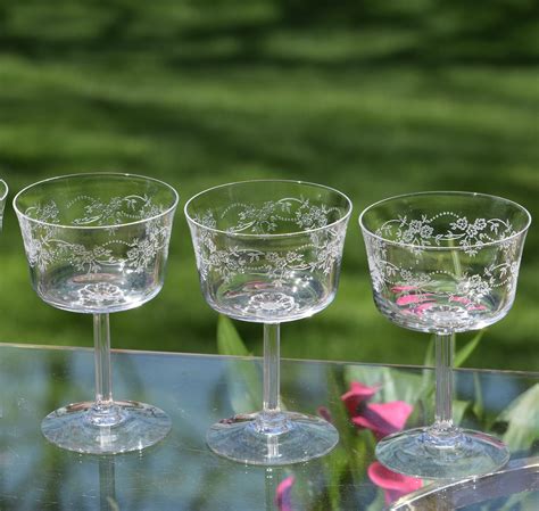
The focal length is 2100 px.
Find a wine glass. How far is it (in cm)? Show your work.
Location: (444, 301)
Opposite edges: (441, 478), (446, 194)
Size in pixels = √((446 − 441)² + (478 − 194)²) = 284 px
Physical size ≈ 15.1 cm
Depth = focal length × physical size / size in pixels = 2100 × 15.1 / 284 = 111.7 cm
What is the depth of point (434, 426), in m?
1.143
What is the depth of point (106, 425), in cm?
116.6
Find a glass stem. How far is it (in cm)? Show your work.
Location: (444, 381)
Opposite edges: (442, 431), (444, 334)
Size in pixels = √((444 − 442)² + (431 − 334)²) = 97 px
Physical size ≈ 5.3 cm
Depth = focal length × physical size / size in pixels = 2100 × 5.3 / 97 = 114.7 cm
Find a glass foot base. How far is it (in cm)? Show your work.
Location: (441, 454)
Opposite edges: (376, 453), (508, 455)
Size in pixels = √((508 − 376)² + (455 − 453)²) = 132 px
Physical size ≈ 7.1 cm
Depth = focal length × physical size / size in pixels = 2100 × 7.1 / 132 = 113.0 cm
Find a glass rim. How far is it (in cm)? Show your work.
Location: (445, 192)
Opposite edges: (358, 220), (529, 220)
Size in pixels = 529 − 358 = 171 px
Physical size ≈ 8.7 cm
Depth = focal length × physical size / size in pixels = 2100 × 8.7 / 171 = 106.8 cm
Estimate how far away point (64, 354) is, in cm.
124.9
